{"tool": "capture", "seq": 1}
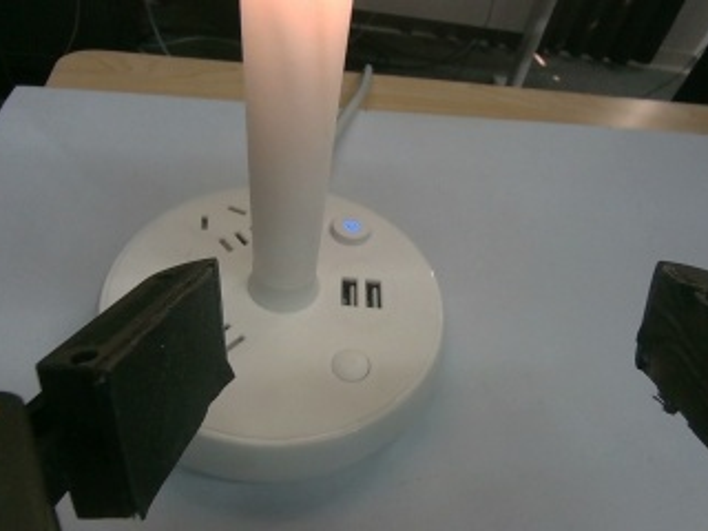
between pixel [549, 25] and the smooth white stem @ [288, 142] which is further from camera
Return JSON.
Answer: {"value": "pixel [549, 25]"}
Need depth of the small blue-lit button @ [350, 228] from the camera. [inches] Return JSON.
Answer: {"value_in": 7}
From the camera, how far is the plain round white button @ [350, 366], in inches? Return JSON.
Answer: {"value_in": 6}
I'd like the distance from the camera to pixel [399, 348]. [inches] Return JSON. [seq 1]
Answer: {"value_in": 6}
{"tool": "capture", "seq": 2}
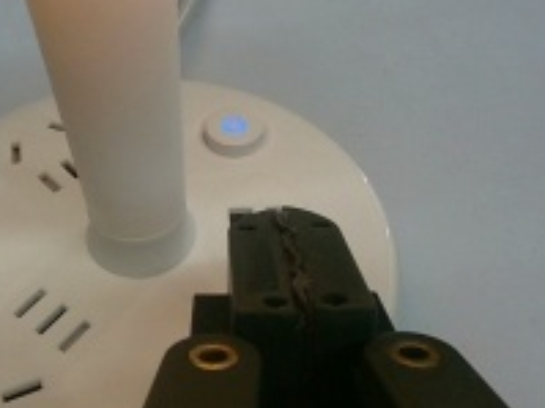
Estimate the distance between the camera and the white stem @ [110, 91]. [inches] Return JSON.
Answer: {"value_in": 4}
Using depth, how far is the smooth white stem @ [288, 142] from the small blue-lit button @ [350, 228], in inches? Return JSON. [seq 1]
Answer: {"value_in": 3}
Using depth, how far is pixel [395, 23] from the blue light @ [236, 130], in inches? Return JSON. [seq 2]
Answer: {"value_in": 5}
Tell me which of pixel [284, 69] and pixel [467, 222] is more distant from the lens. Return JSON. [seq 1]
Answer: {"value": "pixel [467, 222]"}
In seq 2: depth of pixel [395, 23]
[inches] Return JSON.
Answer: {"value_in": 10}
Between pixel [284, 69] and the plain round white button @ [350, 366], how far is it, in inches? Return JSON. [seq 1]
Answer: {"value_in": 3}
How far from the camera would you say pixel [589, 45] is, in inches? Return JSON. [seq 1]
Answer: {"value_in": 79}
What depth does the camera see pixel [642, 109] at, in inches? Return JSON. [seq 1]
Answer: {"value_in": 17}
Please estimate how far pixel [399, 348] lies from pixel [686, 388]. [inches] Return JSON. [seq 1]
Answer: {"value_in": 4}
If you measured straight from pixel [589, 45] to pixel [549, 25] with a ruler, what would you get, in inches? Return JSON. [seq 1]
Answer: {"value_in": 9}
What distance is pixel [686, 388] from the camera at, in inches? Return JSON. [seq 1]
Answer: {"value_in": 3}
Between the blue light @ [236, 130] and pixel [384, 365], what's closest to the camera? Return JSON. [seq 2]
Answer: {"value": "pixel [384, 365]"}
